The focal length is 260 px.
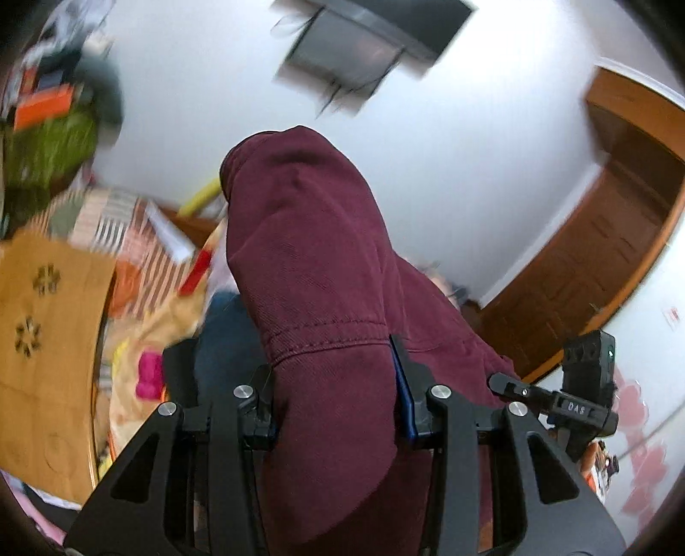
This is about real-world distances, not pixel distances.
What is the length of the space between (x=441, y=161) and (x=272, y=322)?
4.663ft

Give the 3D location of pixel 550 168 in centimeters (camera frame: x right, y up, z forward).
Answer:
(146.5, 75.8, 131.9)

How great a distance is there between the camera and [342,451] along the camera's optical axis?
6.2cm

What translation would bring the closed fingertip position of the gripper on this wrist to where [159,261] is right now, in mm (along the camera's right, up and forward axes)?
(-483, 70, 436)

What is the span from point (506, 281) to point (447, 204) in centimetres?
110.7

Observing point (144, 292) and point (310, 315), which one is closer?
point (310, 315)

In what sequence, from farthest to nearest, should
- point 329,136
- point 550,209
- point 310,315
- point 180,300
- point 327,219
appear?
point 550,209, point 329,136, point 180,300, point 327,219, point 310,315

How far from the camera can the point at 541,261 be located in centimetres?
172.3

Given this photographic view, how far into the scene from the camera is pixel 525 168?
4.301ft

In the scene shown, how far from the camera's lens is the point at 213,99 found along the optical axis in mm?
828

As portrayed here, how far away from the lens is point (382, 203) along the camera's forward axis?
1.38 metres

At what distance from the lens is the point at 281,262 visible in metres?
0.09

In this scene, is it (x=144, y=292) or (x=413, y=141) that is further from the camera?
(x=413, y=141)

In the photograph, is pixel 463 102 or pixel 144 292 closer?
pixel 144 292

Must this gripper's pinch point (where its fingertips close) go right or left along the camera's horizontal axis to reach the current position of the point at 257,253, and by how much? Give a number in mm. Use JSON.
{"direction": "left", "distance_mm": 32}

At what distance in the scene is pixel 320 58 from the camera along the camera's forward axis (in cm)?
75.2

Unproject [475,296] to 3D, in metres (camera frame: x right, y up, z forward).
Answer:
(1.207, -0.190, 2.204)

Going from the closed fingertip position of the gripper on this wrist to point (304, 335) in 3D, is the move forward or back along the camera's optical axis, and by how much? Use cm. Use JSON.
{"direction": "back", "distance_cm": 5.1}

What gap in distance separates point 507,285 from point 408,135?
1618 millimetres

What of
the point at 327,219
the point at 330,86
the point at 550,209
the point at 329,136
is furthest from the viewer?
the point at 550,209

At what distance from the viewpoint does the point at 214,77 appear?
757 millimetres

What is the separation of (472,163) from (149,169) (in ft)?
5.62

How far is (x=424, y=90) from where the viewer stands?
0.95 metres

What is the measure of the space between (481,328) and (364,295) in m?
2.37

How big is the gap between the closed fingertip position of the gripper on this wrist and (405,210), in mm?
1415

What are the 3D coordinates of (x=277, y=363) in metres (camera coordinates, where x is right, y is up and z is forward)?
(-0.021, -0.027, 0.077)

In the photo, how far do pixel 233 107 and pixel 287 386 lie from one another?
46.89 inches
